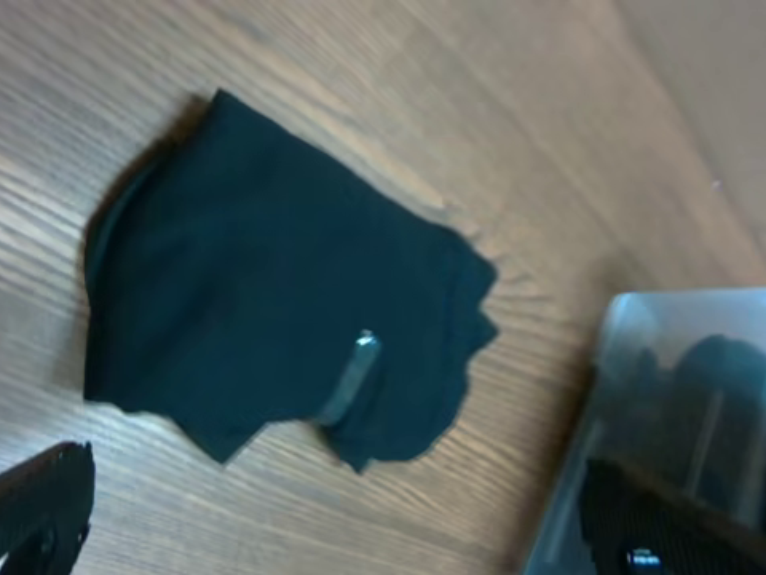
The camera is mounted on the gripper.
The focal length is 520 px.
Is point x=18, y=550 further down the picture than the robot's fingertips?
yes
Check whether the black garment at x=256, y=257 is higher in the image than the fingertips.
yes
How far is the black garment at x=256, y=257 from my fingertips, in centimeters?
15.0 cm
